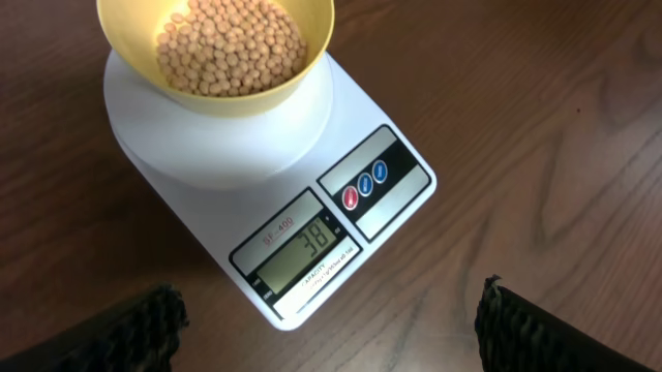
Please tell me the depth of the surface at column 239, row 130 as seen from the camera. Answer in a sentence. The scene depth at the surface at column 239, row 130 is 8.1 inches.
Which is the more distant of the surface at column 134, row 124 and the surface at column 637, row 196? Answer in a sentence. Depth comparison of the surface at column 134, row 124 and the surface at column 637, row 196: the farther is the surface at column 637, row 196.
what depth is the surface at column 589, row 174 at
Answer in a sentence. The surface at column 589, row 174 lies at roughly 11.2 inches from the camera.
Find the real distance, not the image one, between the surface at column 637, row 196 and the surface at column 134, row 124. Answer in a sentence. The direct distance between the surface at column 637, row 196 and the surface at column 134, row 124 works out to 15.5 inches.
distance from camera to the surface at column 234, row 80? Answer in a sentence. The surface at column 234, row 80 lies at roughly 7.8 inches from the camera.
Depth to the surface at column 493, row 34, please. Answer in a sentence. From the lens, the surface at column 493, row 34 is about 12.2 inches away.
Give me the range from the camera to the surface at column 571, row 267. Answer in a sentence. Relative to the camera, the surface at column 571, row 267 sits at a depth of 10.2 inches.
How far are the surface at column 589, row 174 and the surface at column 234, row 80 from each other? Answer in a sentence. distance from the surface at column 589, row 174 to the surface at column 234, row 80 is roughly 11.6 inches
